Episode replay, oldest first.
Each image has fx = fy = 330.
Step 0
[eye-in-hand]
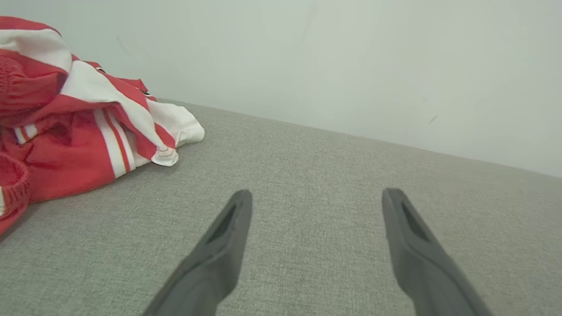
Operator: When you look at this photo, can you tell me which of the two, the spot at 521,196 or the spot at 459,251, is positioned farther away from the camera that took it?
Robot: The spot at 521,196.
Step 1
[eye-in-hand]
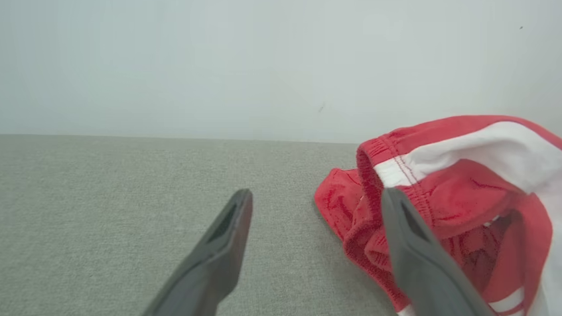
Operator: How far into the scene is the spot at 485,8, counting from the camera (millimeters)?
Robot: 597mm.
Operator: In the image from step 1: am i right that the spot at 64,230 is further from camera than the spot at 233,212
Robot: Yes.
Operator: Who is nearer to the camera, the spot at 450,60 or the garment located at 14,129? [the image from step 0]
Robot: The garment located at 14,129.
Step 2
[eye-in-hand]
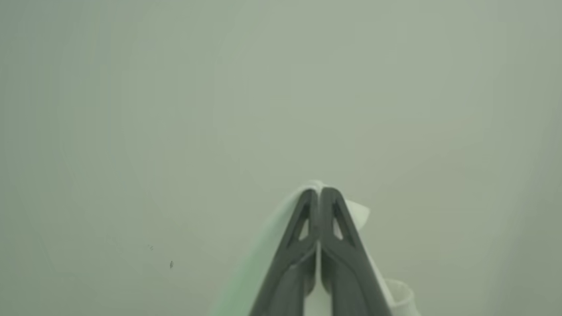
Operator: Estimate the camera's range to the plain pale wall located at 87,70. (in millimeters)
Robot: 384mm.
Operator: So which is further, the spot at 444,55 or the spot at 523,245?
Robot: The spot at 523,245.
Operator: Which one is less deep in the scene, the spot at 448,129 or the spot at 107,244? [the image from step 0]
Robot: The spot at 107,244.
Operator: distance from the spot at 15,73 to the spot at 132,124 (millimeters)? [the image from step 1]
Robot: 178mm.
